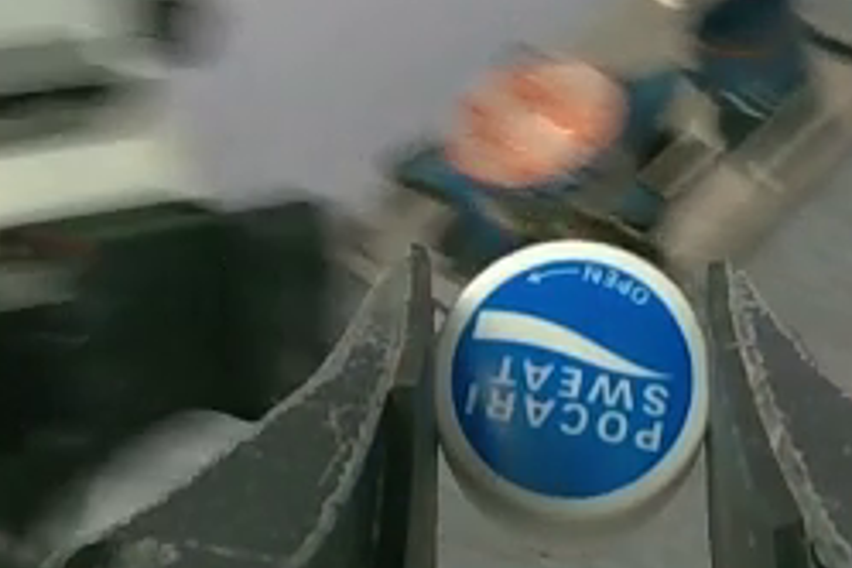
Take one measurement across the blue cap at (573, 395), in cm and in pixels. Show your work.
Real span ~ 2.8 cm
Edges: (573, 241), (573, 521)
Span in pixels = 521 - 241 = 280 px
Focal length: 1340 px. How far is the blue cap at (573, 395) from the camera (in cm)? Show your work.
Depth = focal length * real span / span in pixels = 1340 * 2.8 / 280 = 13.4 cm
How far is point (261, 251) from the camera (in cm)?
29.3
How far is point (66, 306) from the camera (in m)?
0.280
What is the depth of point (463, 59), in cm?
104.8
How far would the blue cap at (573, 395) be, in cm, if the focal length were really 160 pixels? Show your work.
Depth = focal length * real span / span in pixels = 160 * 2.8 / 280 = 1.6 cm
